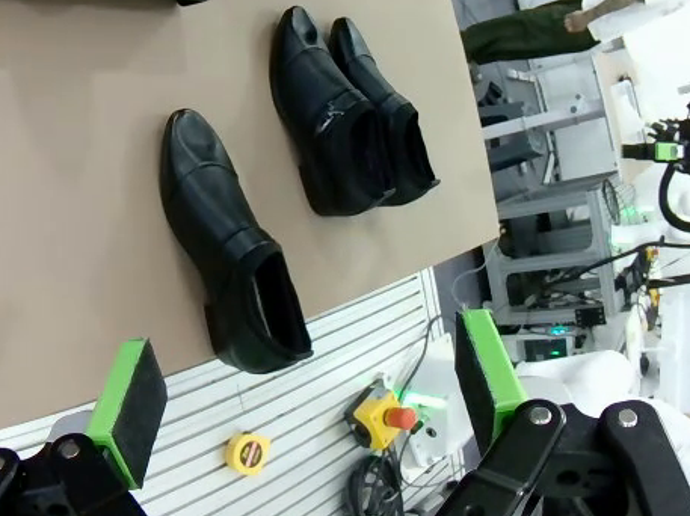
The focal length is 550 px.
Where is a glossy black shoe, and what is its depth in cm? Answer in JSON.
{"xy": [255, 320], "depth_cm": 47.9}
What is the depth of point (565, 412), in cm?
10.1
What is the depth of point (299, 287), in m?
0.644
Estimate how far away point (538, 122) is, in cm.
248.8
